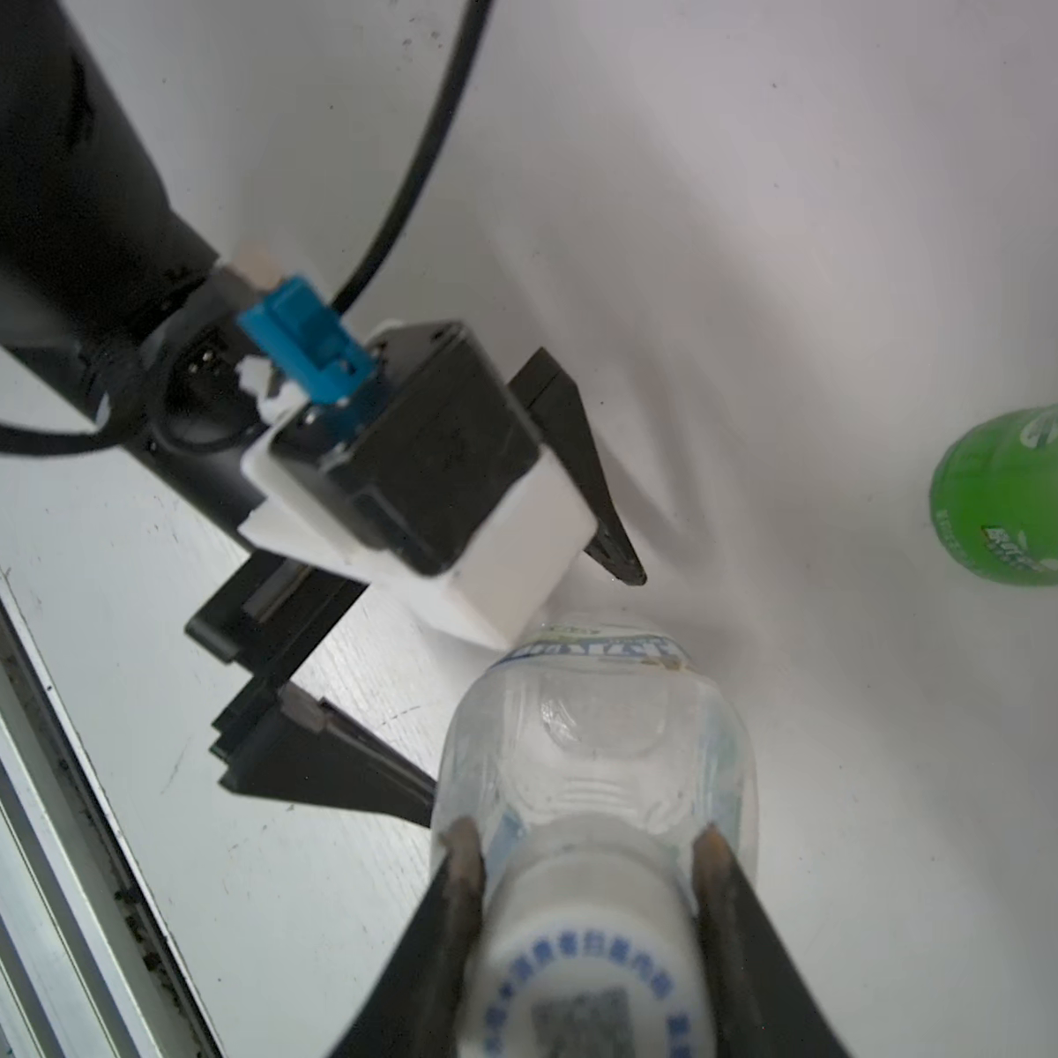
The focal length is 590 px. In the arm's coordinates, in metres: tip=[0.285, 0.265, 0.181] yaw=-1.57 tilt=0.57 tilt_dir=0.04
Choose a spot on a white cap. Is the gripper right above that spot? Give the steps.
White cap: pixel (590, 971)
Going straight down, the gripper lands at: (588, 864)
Error right in the image ≈ 0.001 m
Error up in the image ≈ 0.000 m
Image right, in the arm's axes = (cos(yaw), sin(yaw)) = (cos(-1.57), sin(-1.57)) = (0.001, -1.000)
Image up, in the arm's axes = (-sin(yaw), cos(yaw)) = (1.000, 0.001)
Move = error right * image right + error up * image up = 0.001 * (0.001, -1.000) + 0.000 * (1.000, 0.001) = (0.000, -0.001) m
Target = tip + move = (0.285, 0.265) + (0.000, -0.001) = (0.285, 0.264) m
Distance to move = sqrt(0.000^2 + (-0.001)^2) = 0.001 m
Lined up (within 0.02 m)? 0.001 < 0.02, so yes
